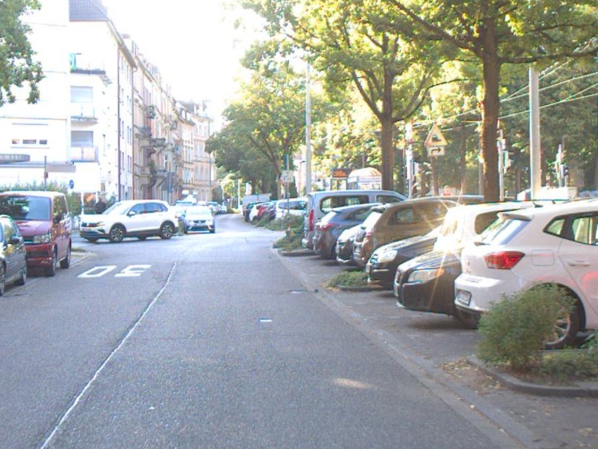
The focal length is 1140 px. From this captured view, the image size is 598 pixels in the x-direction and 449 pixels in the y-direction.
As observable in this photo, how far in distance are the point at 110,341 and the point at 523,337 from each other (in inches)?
210

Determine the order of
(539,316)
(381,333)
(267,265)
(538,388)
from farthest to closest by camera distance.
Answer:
(267,265)
(381,333)
(539,316)
(538,388)

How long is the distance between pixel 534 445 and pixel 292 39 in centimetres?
2874

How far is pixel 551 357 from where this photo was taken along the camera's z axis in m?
10.6

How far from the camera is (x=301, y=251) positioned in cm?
3372

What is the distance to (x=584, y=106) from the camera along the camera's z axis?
66580mm

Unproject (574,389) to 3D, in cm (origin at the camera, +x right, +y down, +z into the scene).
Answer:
(210, 120, 886)

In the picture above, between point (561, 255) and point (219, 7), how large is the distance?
956 inches

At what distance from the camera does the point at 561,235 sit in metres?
11.8

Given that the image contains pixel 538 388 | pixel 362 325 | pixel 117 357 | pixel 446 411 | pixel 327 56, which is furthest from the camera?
pixel 327 56

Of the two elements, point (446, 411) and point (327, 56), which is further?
point (327, 56)

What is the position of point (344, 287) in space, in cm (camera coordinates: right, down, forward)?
(86, 114, 2162)

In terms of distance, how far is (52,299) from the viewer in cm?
2026

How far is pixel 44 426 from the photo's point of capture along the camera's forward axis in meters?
7.81

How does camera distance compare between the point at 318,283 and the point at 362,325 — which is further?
the point at 318,283

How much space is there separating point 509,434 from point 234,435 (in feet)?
5.88

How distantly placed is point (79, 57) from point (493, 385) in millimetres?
71550

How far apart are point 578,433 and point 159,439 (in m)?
2.71

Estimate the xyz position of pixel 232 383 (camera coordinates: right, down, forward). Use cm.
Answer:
(-57, 129, 974)

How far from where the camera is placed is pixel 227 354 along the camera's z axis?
11.8m

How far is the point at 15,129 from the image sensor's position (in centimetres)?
7168

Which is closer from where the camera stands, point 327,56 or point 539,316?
point 539,316

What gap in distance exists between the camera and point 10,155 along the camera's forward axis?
61980mm
